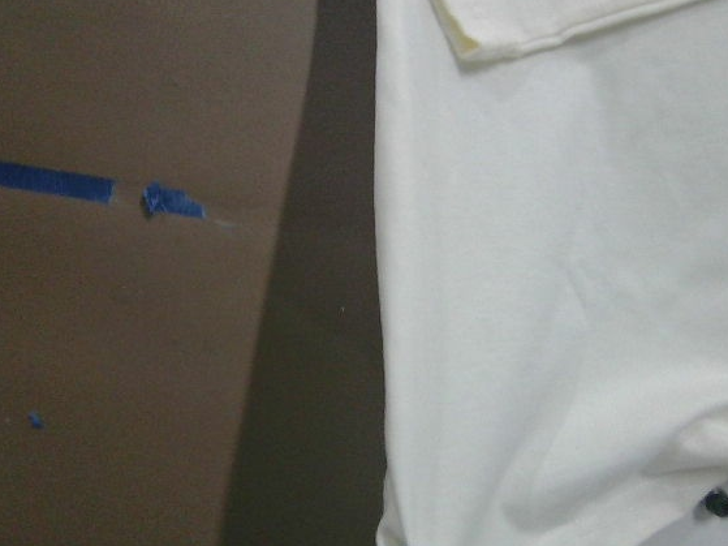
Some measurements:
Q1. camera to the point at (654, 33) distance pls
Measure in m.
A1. 0.251m

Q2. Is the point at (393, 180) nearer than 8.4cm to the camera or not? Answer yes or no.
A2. no

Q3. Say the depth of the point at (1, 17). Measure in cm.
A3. 23.9cm

